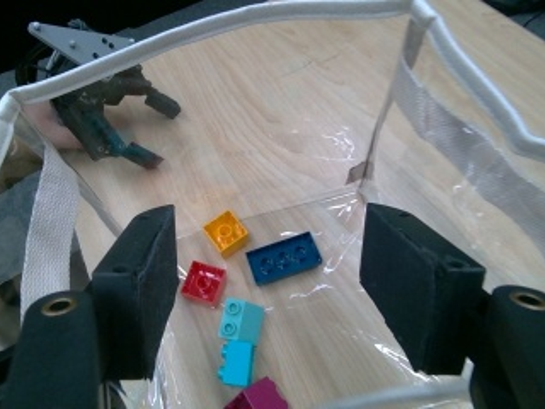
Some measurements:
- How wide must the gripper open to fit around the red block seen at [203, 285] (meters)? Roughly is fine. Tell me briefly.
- 0.03 meters, roughly.
